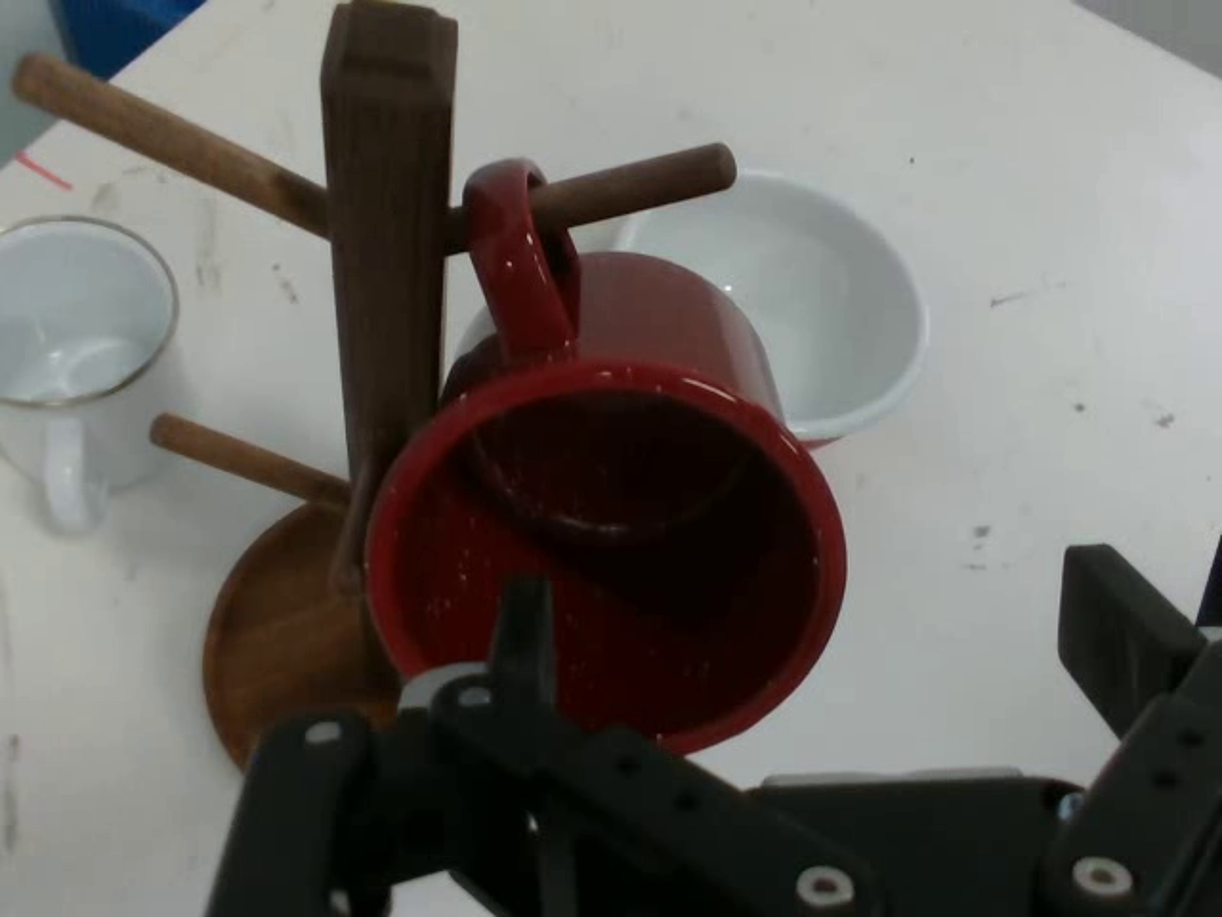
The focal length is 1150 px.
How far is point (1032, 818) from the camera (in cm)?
11.0
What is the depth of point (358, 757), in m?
0.124
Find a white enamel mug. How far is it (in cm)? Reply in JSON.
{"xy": [90, 367], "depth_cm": 49.6}
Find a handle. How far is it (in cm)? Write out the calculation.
Pixel: (73, 482)
Opposite edges: (44, 476), (102, 476)
Size in the image = 102 - 44 = 58 px
Actual size ≈ 2.2 cm
Distance = focal length × actual size / size in the image = 1150 × 2.2 / 58 = 43.6 cm
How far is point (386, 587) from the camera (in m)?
0.235
